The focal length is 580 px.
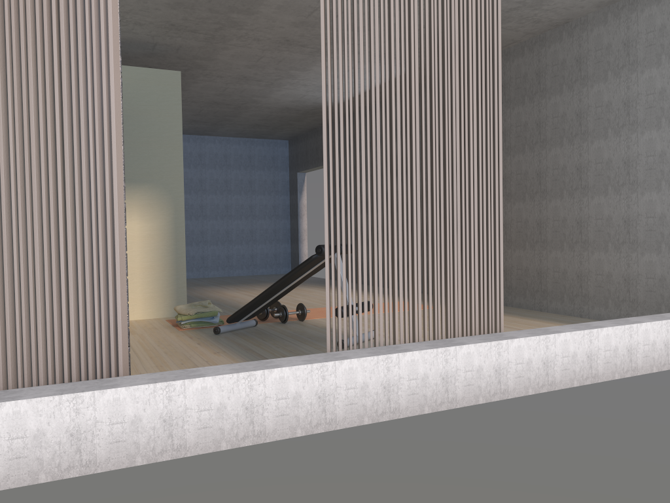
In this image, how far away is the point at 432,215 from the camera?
309 cm

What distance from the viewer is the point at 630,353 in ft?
11.3

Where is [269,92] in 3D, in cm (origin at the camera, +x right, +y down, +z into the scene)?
(-90, -217, 791)

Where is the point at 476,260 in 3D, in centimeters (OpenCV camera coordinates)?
(78, 5, 319)

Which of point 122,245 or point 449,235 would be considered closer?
point 122,245

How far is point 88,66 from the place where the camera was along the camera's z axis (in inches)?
91.6

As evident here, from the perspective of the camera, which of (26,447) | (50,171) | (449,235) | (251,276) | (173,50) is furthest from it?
(251,276)

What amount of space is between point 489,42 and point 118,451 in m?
2.74

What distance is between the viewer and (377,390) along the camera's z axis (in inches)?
106

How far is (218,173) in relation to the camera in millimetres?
11435

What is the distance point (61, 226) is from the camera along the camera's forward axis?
2295 mm

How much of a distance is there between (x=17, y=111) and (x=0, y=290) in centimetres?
69

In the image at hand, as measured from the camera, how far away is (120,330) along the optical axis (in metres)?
2.40

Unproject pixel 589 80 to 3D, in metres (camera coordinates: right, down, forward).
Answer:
(2.31, -1.54, 5.25)

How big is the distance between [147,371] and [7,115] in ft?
6.07

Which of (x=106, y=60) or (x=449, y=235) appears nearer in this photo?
(x=106, y=60)

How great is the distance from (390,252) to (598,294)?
10.3ft

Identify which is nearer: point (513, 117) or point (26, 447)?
point (26, 447)

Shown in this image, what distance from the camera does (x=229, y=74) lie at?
700 cm

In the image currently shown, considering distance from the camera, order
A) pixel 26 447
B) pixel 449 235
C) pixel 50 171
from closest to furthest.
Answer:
pixel 26 447 → pixel 50 171 → pixel 449 235

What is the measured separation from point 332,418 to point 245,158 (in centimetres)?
961

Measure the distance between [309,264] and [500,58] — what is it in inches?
79.4

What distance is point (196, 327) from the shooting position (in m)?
5.22
